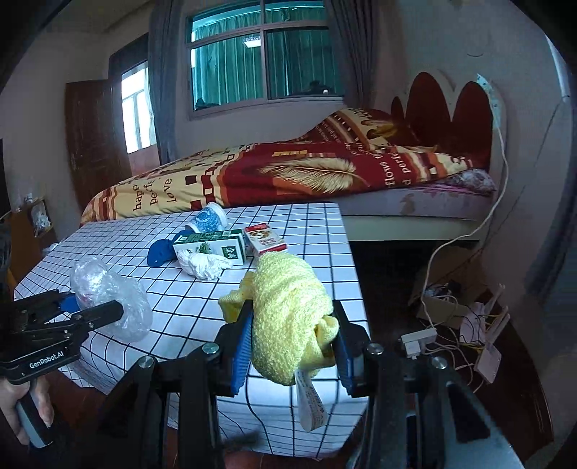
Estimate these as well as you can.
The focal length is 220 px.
Query: How far does the spot at pixel (461,326) lie from the point of view of this shot?
(A) 0.63 m (B) 0.40 m (C) 0.98 m (D) 0.26 m
Result: A
Query: How far does the spot at pixel (266,164) lie from the point of view of this shot?
(A) 0.33 m (B) 0.16 m (C) 1.53 m (D) 0.72 m
Result: D
Query: How far does the spot at pixel (215,300) lie from the point of view of this shot?
(A) 0.31 m (B) 0.19 m
Result: A
Query: How far does the spot at pixel (286,121) lie from the point of view of this shot?
(A) 2.71 m (B) 1.84 m
Result: B
Query: How far does the spot at pixel (448,205) lie from the point of view of this shot?
(A) 0.36 m (B) 0.65 m
Result: B
